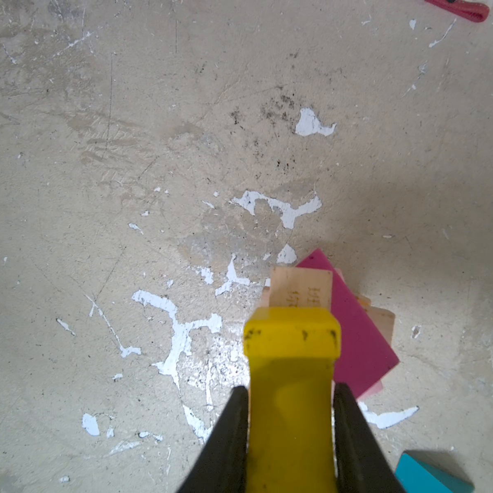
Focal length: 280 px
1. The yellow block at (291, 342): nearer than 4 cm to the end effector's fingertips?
yes
